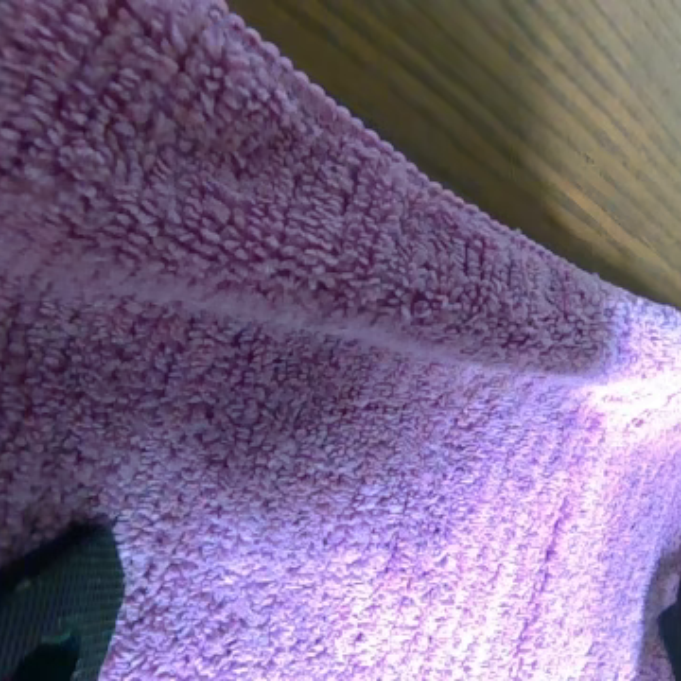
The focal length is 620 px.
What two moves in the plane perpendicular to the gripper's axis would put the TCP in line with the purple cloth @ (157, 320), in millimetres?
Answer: It's 35 mm to the left and 34 mm up in the gripper's frame.
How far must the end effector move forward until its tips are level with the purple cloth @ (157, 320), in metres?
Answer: That'd be 0.015 m.
